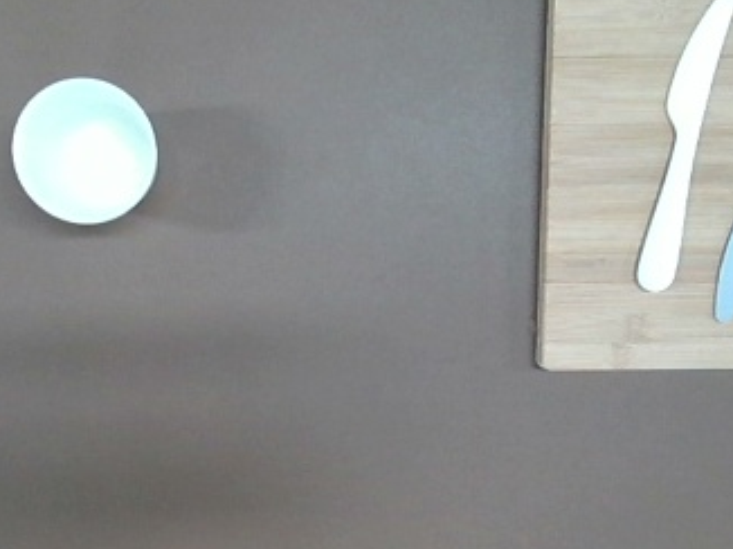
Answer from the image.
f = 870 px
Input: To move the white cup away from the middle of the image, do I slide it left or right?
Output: left
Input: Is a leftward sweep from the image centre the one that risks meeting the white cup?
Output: yes
